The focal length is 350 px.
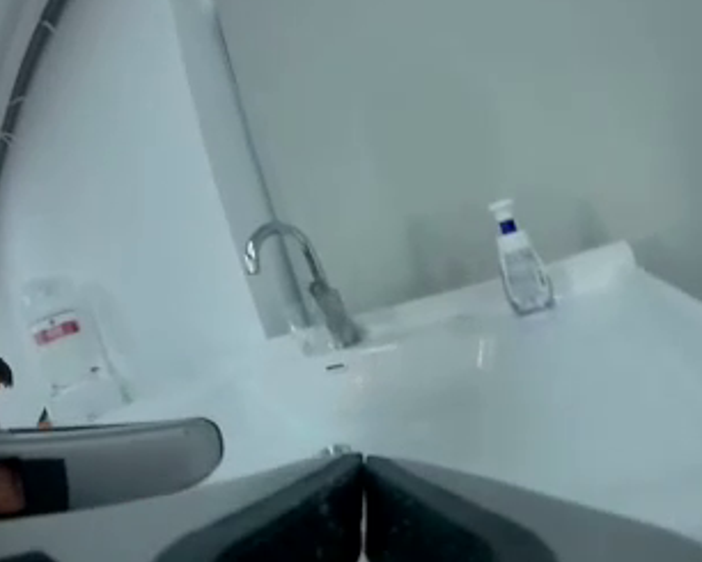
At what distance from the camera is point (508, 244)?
1.455 feet

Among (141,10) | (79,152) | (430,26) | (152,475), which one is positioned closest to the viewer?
(152,475)

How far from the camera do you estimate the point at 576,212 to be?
0.586m

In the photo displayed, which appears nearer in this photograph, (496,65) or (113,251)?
(496,65)

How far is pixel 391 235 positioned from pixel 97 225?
116.1cm

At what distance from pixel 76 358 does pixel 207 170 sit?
1.022 m

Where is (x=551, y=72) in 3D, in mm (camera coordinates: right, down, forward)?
(390, -420, 560)

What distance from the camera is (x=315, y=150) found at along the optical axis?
0.849 metres

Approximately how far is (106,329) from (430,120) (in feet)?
4.743

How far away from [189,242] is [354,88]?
1.946 feet

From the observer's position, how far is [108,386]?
1.218 m

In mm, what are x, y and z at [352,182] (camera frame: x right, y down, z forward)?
(1, -238, 814)

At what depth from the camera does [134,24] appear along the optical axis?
3.028 feet

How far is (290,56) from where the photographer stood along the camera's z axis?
0.838 m

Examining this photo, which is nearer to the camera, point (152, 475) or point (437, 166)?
point (152, 475)

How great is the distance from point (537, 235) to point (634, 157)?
24.6cm

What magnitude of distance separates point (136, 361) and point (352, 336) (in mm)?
1041

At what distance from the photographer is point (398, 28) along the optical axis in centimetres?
69.1

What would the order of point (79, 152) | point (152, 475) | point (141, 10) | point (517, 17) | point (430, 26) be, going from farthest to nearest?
1. point (79, 152)
2. point (141, 10)
3. point (430, 26)
4. point (517, 17)
5. point (152, 475)

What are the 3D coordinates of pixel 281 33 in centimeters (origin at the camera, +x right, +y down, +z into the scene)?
(-20.3, -68.6, 84.0)

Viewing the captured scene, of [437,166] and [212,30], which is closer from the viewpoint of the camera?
[437,166]

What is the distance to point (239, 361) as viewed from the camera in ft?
2.632

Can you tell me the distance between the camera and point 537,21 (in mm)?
549
